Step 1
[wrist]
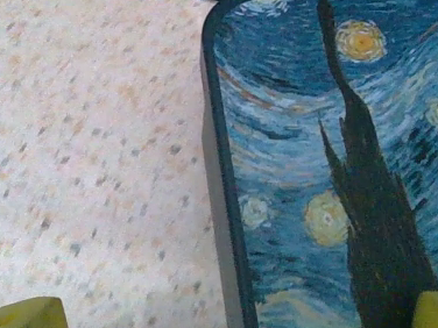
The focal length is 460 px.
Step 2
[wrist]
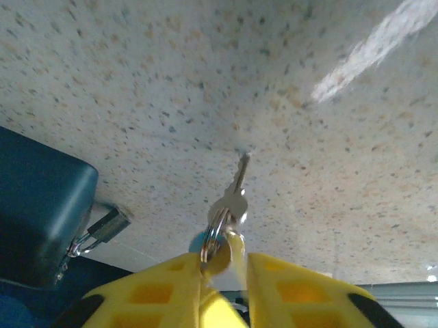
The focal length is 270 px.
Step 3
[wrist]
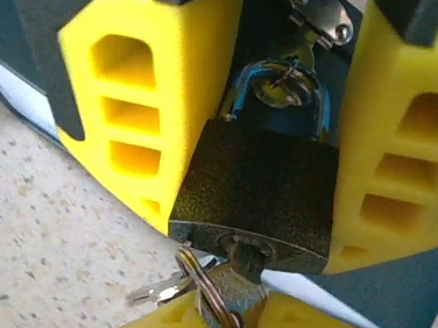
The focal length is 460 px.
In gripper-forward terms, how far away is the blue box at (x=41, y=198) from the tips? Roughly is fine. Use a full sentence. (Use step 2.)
The remaining forward travel before the fingers are even with the blue box at (x=41, y=198) is 6 centimeters.
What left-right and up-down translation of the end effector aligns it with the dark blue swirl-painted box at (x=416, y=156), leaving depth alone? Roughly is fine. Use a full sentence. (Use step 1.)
To face the dark blue swirl-painted box at (x=416, y=156) head-on, the hand should translate 4 centimeters right and 2 centimeters up.
